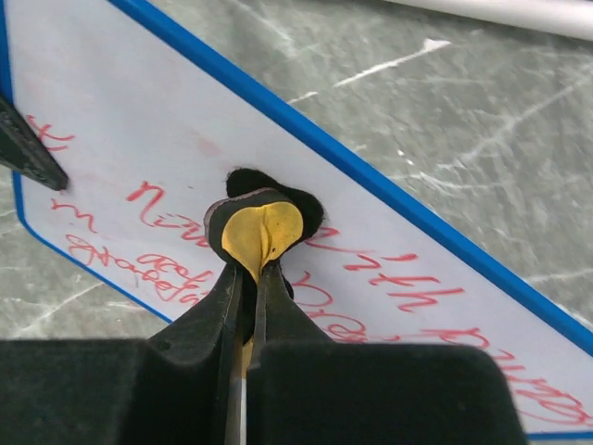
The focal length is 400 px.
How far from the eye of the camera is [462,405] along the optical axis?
0.031 m

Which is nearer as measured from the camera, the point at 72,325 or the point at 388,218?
the point at 388,218

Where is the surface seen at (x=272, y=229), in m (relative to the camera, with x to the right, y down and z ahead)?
(-0.008, 0.002, 0.130)

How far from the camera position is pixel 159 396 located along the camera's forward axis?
0.125 ft

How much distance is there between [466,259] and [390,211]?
3.0 cm

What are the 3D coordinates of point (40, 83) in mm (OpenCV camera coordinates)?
(-101, -55, 151)

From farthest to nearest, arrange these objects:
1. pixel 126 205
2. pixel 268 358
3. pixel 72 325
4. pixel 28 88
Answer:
pixel 72 325, pixel 126 205, pixel 28 88, pixel 268 358

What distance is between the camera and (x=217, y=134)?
13.7 centimetres

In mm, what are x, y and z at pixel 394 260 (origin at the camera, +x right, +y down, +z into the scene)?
(34, 13, 142)

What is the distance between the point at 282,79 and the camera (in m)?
0.318

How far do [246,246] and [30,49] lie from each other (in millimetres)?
110

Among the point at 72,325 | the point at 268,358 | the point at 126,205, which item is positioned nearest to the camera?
the point at 268,358

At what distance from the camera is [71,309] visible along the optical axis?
30.1 centimetres

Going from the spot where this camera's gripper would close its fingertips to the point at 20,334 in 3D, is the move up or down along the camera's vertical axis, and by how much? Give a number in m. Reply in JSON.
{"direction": "down", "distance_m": 0.069}

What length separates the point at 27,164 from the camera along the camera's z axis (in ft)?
0.592

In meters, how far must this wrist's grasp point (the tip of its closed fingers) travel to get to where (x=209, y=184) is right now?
0.038

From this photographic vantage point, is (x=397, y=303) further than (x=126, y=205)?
No

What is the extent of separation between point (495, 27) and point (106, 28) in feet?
1.045

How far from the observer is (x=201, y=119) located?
13.5cm

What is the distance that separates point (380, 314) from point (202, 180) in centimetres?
8.9

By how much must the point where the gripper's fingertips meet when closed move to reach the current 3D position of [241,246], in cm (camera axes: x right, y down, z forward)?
(-0.2, -1.1, -2.3)

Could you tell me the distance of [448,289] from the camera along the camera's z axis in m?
0.143

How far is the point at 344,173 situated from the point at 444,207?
0.224 m

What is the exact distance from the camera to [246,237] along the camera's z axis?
0.127 metres

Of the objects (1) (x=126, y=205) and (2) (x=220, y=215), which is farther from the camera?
(1) (x=126, y=205)

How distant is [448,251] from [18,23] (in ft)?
0.554

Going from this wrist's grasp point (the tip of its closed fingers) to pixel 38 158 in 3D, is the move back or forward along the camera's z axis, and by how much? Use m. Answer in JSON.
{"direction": "forward", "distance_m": 0.028}
